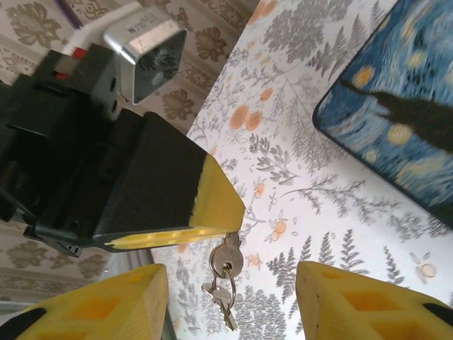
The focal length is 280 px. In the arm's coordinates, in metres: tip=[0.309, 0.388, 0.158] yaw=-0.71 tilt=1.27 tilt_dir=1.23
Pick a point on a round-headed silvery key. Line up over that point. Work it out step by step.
Round-headed silvery key: pixel (226, 258)
Spot straight below the gripper: (408, 317)
Gap right in the picture ~ -0.030 m
Gap up in the picture ~ 0.020 m
Picture right, in the arm's axes = (cos(yaw), sin(yaw)) = (cos(-0.71), sin(-0.71)) = (0.758, -0.652)
Picture up, in the arm's axes = (-sin(yaw), cos(yaw)) = (0.652, 0.758)
Move = gap right * picture right + gap up * picture up = -0.030 * (0.758, -0.652) + 0.020 * (0.652, 0.758) = (-0.010, 0.035) m
New position = tip + move = (0.309, 0.388) + (-0.010, 0.035) = (0.299, 0.423) m
Length of the move = sqrt((-0.010)**2 + 0.035**2) = 0.036 m
Already lined up (within 0.02 m)? 0.036 >= 0.02, so no
